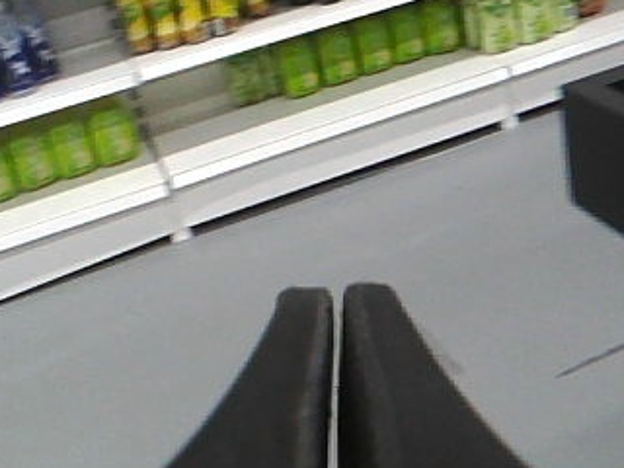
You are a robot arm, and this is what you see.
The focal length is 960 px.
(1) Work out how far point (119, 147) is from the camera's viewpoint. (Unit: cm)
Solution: 238.8 centimetres.
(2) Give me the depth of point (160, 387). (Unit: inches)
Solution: 72.1 inches.
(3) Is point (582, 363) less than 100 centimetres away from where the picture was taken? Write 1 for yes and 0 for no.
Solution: 0
